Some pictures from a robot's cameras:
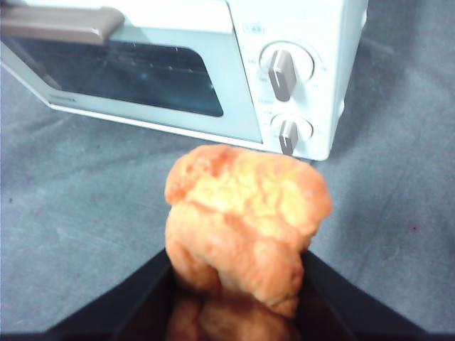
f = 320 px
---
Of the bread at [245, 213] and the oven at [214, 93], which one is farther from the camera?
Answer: The oven
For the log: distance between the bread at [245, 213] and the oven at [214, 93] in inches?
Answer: ~8.2 in
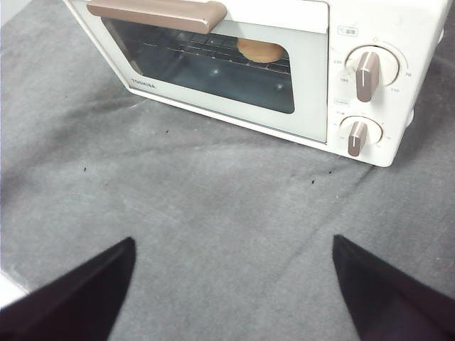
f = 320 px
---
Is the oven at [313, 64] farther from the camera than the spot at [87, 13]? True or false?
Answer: False
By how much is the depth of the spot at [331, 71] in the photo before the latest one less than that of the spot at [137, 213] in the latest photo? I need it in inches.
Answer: 7.5 in
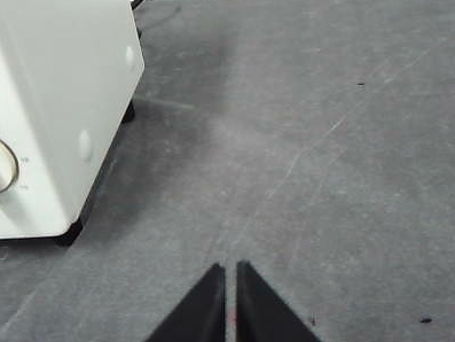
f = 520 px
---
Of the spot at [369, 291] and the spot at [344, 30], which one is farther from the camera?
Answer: The spot at [344, 30]
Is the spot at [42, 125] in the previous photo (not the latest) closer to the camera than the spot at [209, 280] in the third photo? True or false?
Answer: False
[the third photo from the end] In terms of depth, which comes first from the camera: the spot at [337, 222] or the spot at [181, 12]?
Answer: The spot at [181, 12]
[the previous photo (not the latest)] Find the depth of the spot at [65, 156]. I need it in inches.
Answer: ~18.7 in
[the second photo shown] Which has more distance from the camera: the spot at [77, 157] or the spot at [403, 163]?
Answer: The spot at [77, 157]
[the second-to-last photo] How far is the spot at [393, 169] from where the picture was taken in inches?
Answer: ~13.8 in
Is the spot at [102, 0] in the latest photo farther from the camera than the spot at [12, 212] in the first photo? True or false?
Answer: False
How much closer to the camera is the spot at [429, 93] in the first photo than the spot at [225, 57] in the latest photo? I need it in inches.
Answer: 6.3 in
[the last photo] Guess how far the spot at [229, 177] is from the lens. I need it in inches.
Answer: ~13.8 in
